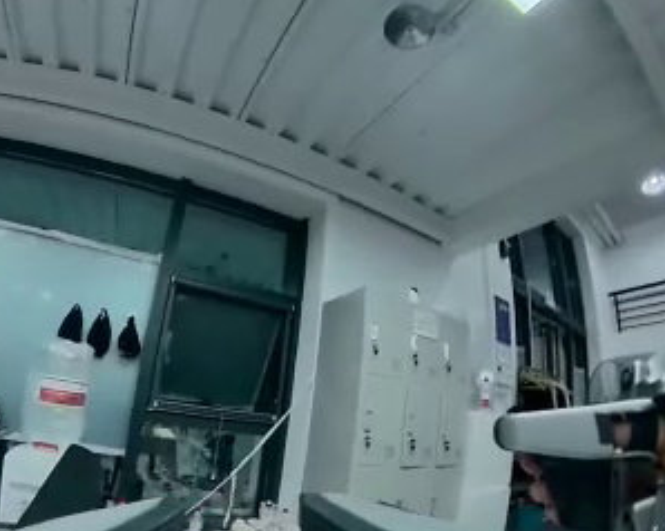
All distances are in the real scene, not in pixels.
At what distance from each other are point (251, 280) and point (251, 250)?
228mm

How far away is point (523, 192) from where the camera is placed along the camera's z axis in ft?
8.52

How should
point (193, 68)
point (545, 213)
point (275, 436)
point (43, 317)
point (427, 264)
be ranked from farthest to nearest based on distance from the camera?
point (427, 264)
point (545, 213)
point (275, 436)
point (193, 68)
point (43, 317)

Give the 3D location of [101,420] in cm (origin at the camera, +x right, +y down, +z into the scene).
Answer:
(-126.3, 84.1, 144.5)

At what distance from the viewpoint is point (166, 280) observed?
186.0cm

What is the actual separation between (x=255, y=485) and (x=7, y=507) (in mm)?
1606

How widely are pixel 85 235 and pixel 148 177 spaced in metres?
0.59

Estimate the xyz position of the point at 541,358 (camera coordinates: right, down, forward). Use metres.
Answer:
(2.940, 1.157, 4.425)

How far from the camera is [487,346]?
3105 millimetres

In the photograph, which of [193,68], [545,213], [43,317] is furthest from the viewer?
[545,213]

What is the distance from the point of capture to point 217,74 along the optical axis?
1821mm

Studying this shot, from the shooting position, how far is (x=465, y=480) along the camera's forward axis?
1816 mm

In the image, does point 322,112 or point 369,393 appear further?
point 322,112

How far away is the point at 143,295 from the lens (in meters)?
1.84

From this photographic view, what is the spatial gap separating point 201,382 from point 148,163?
1.50 metres

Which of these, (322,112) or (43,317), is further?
(322,112)

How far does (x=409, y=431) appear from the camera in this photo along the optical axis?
1.67m

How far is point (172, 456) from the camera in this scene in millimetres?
1640

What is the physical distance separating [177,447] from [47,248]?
1478mm

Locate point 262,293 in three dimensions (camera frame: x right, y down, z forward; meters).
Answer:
(-0.464, 0.180, 2.220)

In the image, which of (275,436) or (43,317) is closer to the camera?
(43,317)

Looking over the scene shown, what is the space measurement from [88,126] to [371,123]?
1.74 m

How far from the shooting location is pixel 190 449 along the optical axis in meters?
1.71
